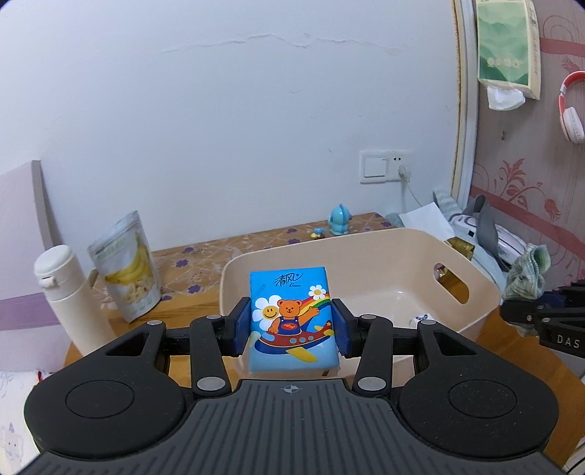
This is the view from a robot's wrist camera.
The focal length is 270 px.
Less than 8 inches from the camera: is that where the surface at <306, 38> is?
No

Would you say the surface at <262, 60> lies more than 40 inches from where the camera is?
No

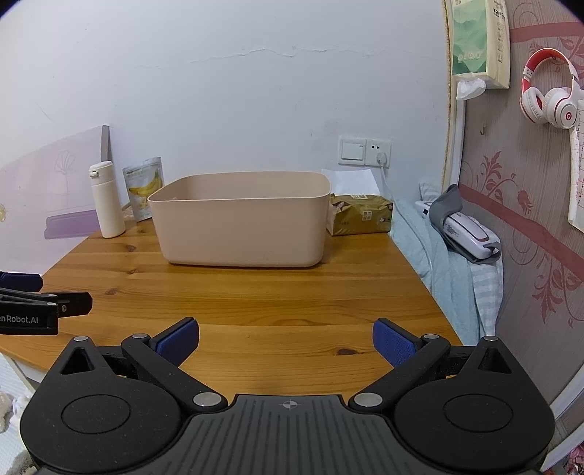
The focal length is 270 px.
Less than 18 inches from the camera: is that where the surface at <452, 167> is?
No

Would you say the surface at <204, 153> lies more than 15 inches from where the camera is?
Yes

